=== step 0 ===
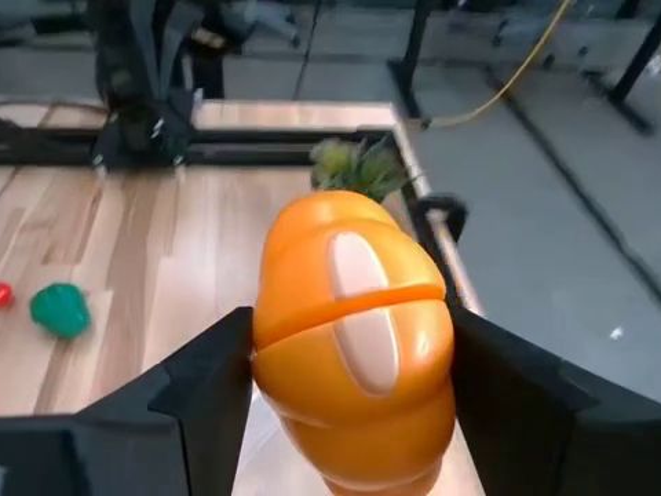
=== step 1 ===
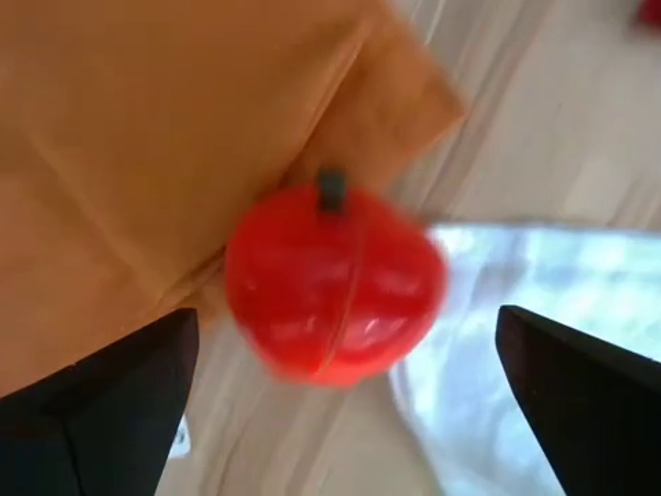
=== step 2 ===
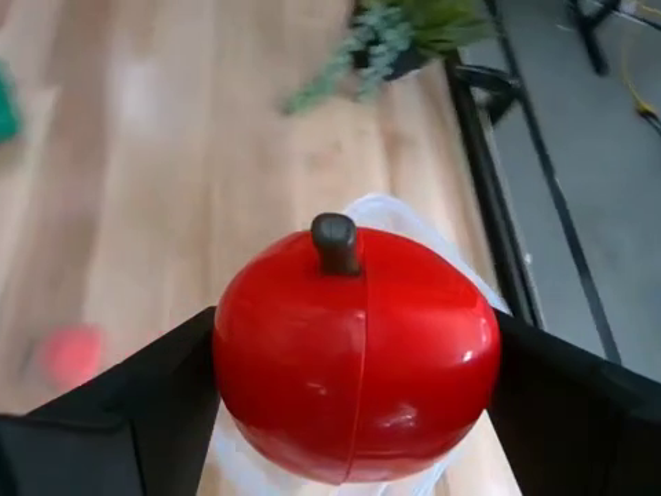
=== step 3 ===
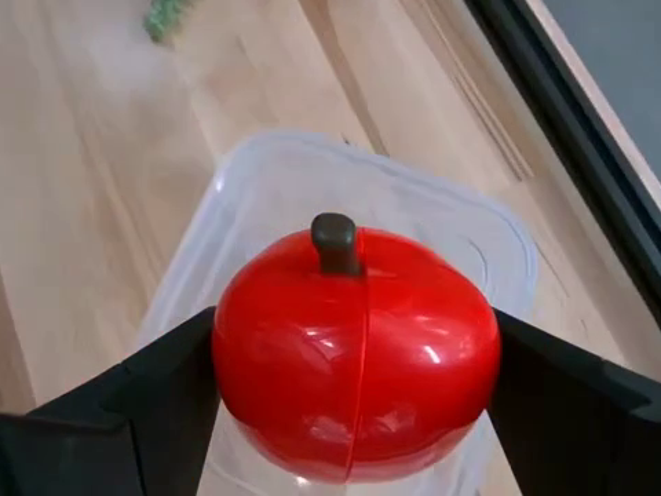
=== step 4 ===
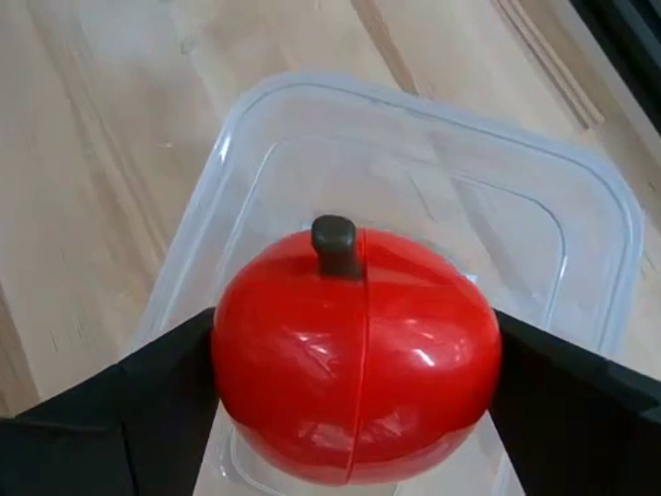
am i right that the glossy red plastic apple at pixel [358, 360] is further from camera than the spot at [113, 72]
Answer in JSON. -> {"estimate": false}
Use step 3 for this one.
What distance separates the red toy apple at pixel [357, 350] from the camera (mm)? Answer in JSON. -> {"estimate_mm": 76}
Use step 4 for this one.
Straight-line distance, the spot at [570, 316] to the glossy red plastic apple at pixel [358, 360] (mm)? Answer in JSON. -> {"estimate_mm": 164}
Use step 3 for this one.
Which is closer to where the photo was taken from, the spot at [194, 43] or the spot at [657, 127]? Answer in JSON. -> {"estimate": "spot at [194, 43]"}
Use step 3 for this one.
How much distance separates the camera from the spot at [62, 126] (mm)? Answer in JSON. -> {"estimate_mm": 258}
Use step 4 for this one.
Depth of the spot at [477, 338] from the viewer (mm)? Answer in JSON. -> {"estimate_mm": 82}
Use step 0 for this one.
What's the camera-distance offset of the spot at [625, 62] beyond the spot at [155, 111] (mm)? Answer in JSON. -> {"estimate_mm": 2783}
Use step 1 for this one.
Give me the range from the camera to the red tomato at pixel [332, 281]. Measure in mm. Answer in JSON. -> {"estimate_mm": 106}
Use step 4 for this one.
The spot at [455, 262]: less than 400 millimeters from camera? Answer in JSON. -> {"estimate": true}
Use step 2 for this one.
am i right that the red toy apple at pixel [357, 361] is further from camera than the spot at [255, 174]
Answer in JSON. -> {"estimate": false}
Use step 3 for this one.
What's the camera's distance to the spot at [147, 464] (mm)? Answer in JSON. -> {"estimate_mm": 63}
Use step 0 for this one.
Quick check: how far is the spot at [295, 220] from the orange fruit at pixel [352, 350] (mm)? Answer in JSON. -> {"estimate_mm": 35}
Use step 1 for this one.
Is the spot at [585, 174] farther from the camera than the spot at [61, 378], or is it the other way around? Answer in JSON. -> {"estimate": "spot at [585, 174]"}
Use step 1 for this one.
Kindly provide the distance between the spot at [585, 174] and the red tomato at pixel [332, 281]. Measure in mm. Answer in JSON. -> {"estimate_mm": 105}
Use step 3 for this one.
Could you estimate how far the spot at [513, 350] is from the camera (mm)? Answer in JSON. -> {"estimate_mm": 86}
